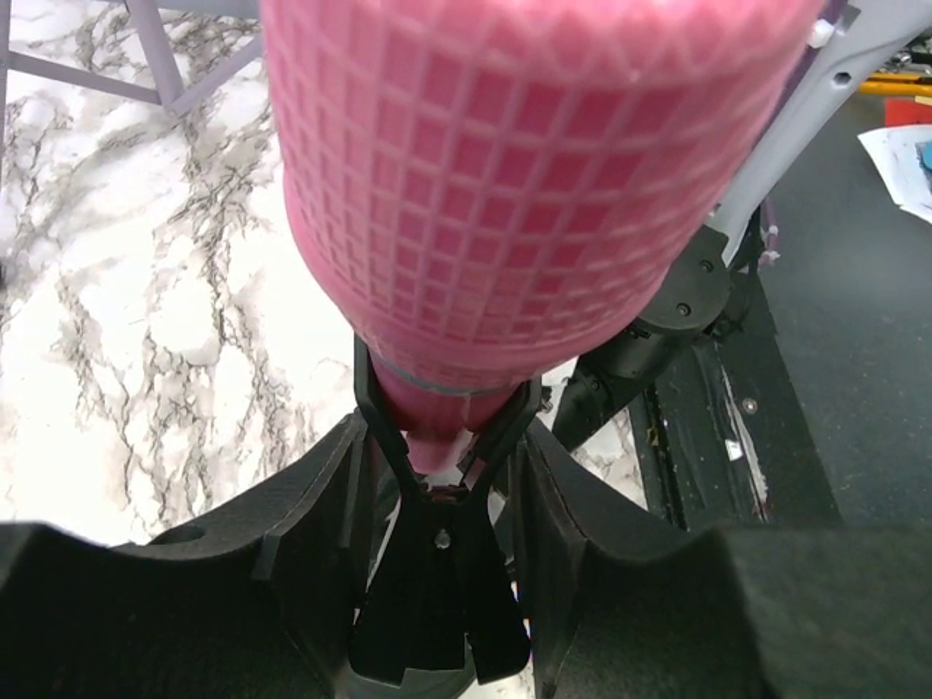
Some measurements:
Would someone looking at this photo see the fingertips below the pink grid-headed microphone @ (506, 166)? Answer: Yes.
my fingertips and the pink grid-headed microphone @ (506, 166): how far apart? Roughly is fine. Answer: ~11 centimeters.
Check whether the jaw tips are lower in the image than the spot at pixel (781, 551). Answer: No.
